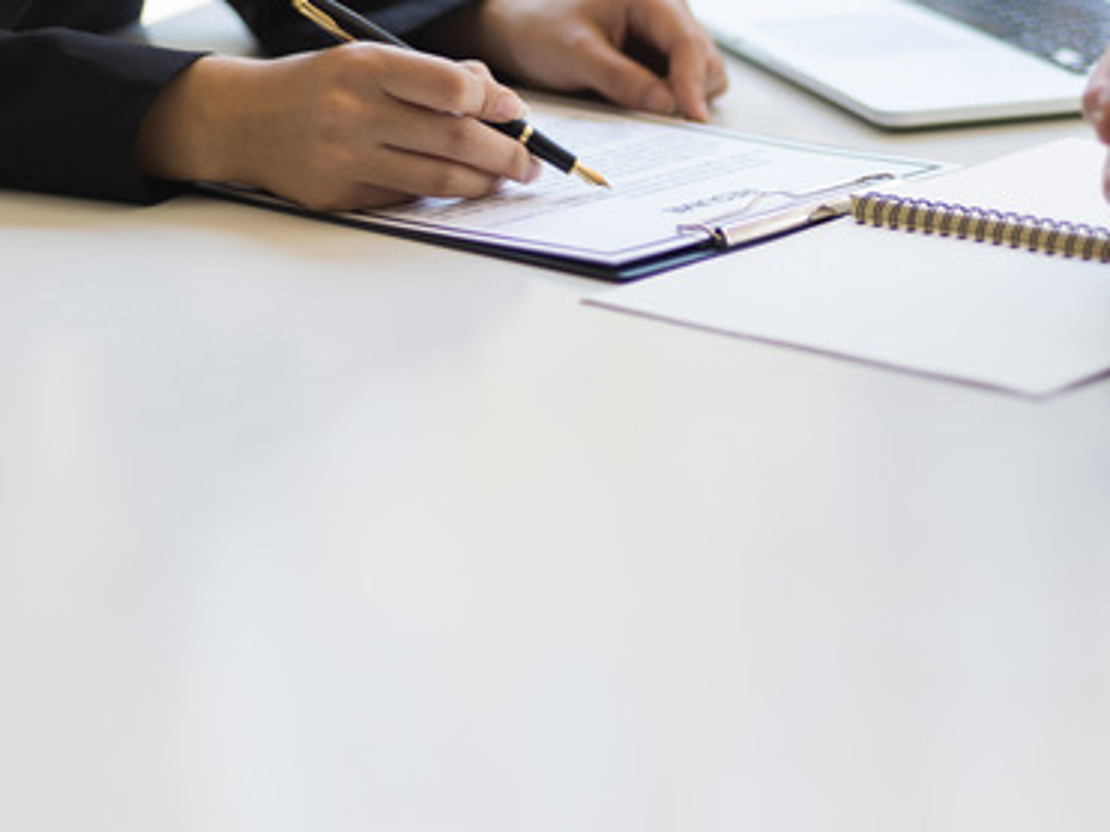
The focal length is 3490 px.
<question>What is the maximum extent of the document on desk at pixel (638, 199) in m? Leave out the unit.</question>
<answer>0.27</answer>
<question>As seen in the photo, which lies farther from the camera: the laptop keyboard or the document on desk at pixel (638, 199)?</question>
<answer>laptop keyboard</answer>
